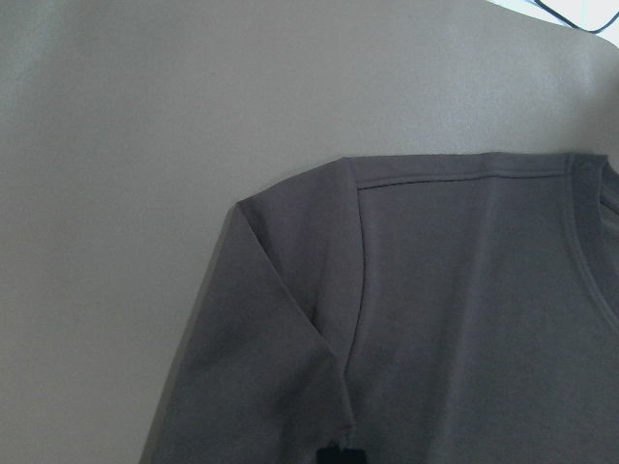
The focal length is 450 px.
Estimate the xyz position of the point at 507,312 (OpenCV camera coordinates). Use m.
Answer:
(0.105, 0.041, 0.238)

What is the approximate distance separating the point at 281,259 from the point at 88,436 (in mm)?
111

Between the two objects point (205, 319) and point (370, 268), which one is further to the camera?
point (370, 268)

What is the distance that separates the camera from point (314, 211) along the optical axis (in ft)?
0.750

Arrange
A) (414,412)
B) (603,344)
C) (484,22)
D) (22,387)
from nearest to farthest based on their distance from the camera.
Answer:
(22,387) < (414,412) < (603,344) < (484,22)

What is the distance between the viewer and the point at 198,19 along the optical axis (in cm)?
24.2

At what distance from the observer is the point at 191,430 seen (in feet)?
0.618

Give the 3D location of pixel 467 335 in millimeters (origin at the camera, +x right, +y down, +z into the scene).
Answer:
(80, 52, 229)

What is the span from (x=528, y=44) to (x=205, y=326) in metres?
0.255

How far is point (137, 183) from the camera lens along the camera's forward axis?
0.214 metres

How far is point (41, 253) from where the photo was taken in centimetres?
19.9

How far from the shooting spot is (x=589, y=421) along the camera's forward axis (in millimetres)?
231

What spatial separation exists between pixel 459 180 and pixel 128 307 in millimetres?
182

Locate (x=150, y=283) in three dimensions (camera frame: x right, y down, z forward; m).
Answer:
(-0.072, 0.022, 0.204)

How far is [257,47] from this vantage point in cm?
24.4

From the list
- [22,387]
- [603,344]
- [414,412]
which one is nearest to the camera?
[22,387]

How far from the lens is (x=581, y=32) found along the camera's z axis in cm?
28.8

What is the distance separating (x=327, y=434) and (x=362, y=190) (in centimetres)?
11.9

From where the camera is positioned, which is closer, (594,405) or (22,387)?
(22,387)

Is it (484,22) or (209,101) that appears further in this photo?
(484,22)

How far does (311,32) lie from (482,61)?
105mm

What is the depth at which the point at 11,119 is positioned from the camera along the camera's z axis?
0.210 meters

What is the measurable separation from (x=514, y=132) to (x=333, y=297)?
5.77 inches
